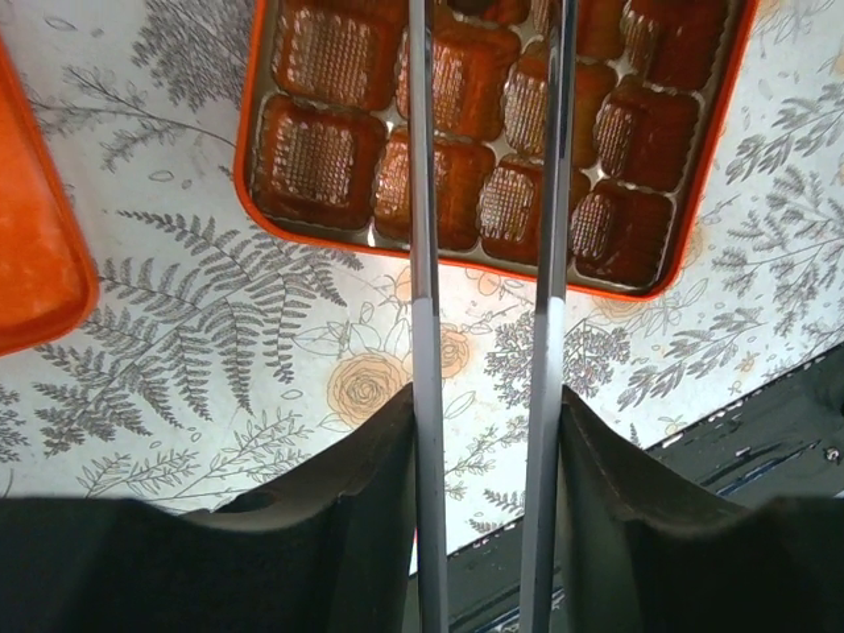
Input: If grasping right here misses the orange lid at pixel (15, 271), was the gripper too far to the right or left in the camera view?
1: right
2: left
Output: 1
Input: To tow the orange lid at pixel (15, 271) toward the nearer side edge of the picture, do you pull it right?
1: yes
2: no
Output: 2
